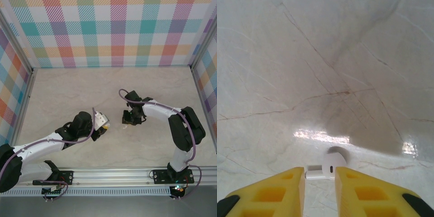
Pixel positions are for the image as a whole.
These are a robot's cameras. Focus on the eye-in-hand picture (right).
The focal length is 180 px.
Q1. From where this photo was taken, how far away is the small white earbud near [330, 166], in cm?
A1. 11.3

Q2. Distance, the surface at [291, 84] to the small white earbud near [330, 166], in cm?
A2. 5.7

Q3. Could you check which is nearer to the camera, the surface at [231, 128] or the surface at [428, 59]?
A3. surface at [428, 59]

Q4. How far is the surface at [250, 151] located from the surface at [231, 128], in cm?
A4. 2.4

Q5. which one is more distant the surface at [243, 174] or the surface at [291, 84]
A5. surface at [243, 174]

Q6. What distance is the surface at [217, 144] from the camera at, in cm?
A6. 14.7

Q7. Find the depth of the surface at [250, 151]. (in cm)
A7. 13.7

